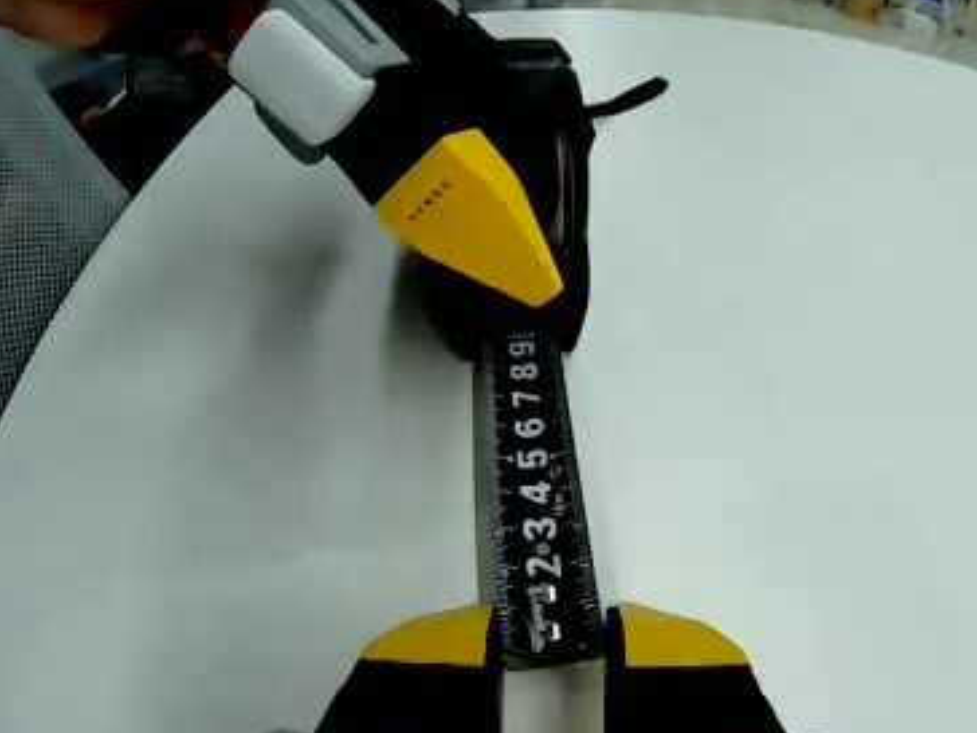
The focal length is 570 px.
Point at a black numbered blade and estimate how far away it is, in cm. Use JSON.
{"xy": [530, 473], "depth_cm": 13.4}
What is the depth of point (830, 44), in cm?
47.5
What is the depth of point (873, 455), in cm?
16.2
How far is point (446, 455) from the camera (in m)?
0.162
